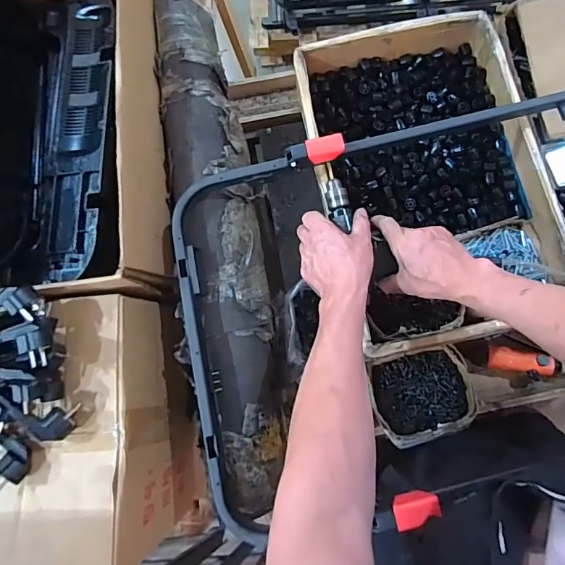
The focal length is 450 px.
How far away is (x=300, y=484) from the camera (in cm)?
43.8

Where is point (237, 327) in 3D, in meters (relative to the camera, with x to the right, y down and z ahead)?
(-0.060, 0.058, 0.680)

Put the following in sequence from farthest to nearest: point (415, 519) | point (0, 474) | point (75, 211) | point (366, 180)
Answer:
point (366, 180) → point (75, 211) → point (0, 474) → point (415, 519)

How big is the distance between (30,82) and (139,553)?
0.723 m

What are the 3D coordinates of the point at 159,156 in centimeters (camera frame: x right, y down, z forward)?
(-19.6, -21.1, 73.8)

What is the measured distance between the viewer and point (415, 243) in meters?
0.565

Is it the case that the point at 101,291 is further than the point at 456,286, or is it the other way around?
the point at 101,291

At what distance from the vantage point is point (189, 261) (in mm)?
659

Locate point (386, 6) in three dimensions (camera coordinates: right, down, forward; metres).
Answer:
(0.382, -1.020, 1.482)

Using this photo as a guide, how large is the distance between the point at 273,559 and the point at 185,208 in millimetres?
438

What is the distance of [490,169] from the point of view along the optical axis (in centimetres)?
73.7

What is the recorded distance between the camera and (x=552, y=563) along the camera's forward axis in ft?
1.123

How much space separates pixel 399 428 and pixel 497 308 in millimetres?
329

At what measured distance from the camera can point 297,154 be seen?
62.3cm

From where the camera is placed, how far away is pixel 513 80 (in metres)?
0.669

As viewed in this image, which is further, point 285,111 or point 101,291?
point 285,111

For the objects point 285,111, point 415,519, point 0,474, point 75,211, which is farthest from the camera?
point 285,111

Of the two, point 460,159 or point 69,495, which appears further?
point 460,159

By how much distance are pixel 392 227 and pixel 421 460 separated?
1.227ft

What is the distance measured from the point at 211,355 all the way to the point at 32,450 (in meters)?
0.236

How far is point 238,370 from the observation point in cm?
67.0

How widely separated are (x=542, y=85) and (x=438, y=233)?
40.4 cm

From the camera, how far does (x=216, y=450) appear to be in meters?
0.630
